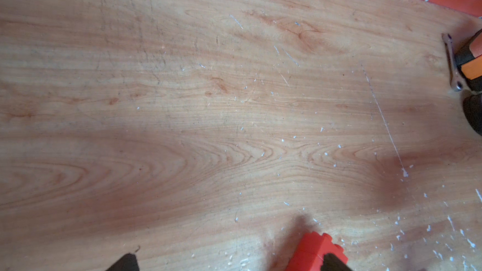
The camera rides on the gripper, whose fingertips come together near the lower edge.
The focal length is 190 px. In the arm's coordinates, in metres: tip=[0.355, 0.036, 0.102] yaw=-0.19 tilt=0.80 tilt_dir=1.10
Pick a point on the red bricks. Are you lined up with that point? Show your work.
Red bricks: at (307, 264)
Spot straight below the gripper: (203, 242)
Gap right in the picture ~ 0.093 m
Gap up in the picture ~ -0.018 m
Picture right, in the arm's axes = (cos(yaw), sin(yaw)) = (cos(-0.19), sin(-0.19)) = (0.982, -0.189)
Picture up, in the arm's axes = (-sin(yaw), cos(yaw)) = (0.189, 0.982)
Move = gap right * picture right + gap up * picture up = 0.093 * (0.982, -0.189) + (-0.018) * (0.189, 0.982) = (0.088, -0.035) m
Target = tip + move = (0.355, 0.036) + (0.088, -0.035) = (0.443, 0.001) m
Distance to move = sqrt(0.088**2 + (-0.035)**2) = 0.095 m
Lined up (within 0.02 m)? 0.095 >= 0.02, so no
